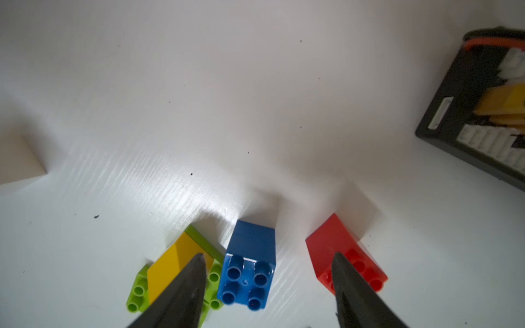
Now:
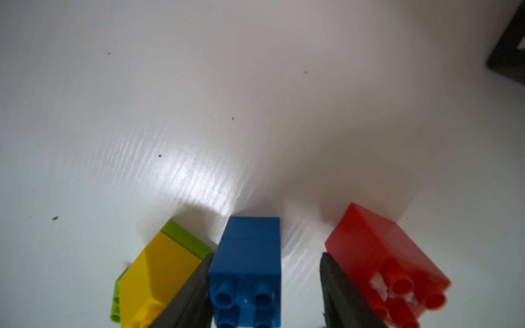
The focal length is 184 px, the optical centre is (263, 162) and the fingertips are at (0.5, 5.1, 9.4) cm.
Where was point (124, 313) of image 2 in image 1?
[148, 296]
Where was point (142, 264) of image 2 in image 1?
[171, 255]
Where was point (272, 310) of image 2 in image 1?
[263, 292]
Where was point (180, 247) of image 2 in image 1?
[198, 246]
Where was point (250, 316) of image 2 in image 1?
[246, 294]
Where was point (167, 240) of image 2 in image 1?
[189, 239]
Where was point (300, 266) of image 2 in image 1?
[289, 270]
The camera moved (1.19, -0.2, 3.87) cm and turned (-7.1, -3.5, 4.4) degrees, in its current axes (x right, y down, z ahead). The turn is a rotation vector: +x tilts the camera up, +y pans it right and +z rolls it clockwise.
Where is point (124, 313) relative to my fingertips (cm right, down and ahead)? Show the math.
Same point in image 1: (148, 296)
Lens distortion: small
Corrected for the turn = (148, 296) rotated by (7.1, 3.5, -4.4) degrees = (180, 267)
Parallax in x = 180 - 124 = 56 px
Pixels from centre = 180 - 263 = -83 px
Depth = (focal length * move right - pixels from centre * move ahead) / parallax = (184 * 1.19 - (-83) * 3.87) / 56 = (218.96 - (-321.21)) / 56 = 540.17 / 56 = 9.6 cm
Right of the camera ≈ -7.4 cm
Down from the camera ≈ 7.4 cm
From the fingertips = (right, down, depth) - fingertips = (-7.4, 7.4, 9.6) - (0.5, 5.1, 9.4) = (-7.9, 2.3, 0.2) cm
Would the fingertips close on that exact spot? no
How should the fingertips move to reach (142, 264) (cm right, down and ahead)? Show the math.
Same point in image 1: (171, 255)
Lens distortion: small
Corrected for the turn = (171, 255) rotated by (7.1, 3.5, -4.4) degrees = (195, 232)
Parallax in x = 195 - 142 = 53 px
Pixels from centre = 195 - 263 = -68 px
Depth = (focal length * move right - pixels from centre * move ahead) / parallax = (184 * 1.19 - (-68) * 3.87) / 53 = (218.96 - (-263.16)) / 53 = 482.12 / 53 = 9.1 cm
Right of the camera ≈ -6.0 cm
Down from the camera ≈ 4.8 cm
From the fingertips = (right, down, depth) - fingertips = (-6.0, 4.8, 9.1) - (0.5, 5.1, 9.4) = (-6.5, -0.3, -0.3) cm
Would the fingertips close on that exact spot? no
